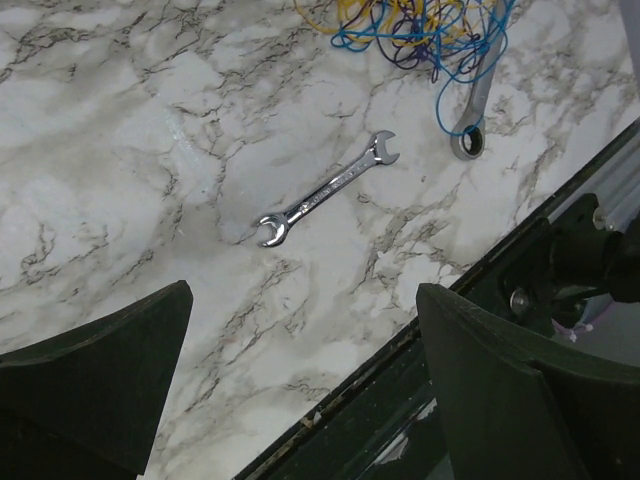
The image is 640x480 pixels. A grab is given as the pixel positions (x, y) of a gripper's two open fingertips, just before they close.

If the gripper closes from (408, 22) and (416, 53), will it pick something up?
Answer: Yes

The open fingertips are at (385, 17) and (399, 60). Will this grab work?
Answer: Yes

